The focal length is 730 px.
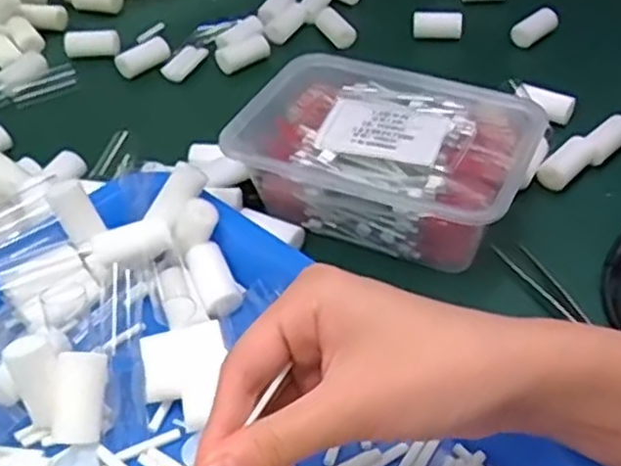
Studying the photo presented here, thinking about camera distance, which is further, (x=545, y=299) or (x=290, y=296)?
(x=545, y=299)

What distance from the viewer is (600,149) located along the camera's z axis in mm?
480

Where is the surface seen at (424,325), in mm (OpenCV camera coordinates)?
(40, 33, 254)

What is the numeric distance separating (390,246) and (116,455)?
186mm

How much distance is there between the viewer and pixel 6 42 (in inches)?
24.67

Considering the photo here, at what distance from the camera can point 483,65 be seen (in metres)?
0.626

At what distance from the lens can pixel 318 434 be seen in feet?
0.794

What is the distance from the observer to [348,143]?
0.419 m

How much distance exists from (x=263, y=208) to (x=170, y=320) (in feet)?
0.342

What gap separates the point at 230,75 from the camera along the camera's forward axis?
1.966ft

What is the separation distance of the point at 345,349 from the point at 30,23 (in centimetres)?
52.1

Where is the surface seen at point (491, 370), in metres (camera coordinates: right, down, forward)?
(0.062, 0.047, 0.247)

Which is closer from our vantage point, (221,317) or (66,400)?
(66,400)

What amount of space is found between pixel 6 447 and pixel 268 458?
0.574 feet

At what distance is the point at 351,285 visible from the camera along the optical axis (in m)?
0.262

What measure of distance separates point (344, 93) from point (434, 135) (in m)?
0.074

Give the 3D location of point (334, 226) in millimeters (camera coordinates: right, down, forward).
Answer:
(15, -4, 437)

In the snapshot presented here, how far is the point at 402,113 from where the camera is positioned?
436 millimetres

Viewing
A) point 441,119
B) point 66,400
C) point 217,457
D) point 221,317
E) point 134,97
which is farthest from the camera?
point 134,97

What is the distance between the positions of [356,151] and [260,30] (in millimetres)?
250

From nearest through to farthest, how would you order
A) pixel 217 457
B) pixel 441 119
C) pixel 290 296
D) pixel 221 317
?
pixel 217 457 → pixel 290 296 → pixel 221 317 → pixel 441 119

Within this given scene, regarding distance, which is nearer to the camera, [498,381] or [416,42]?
[498,381]

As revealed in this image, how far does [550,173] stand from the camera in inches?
18.41
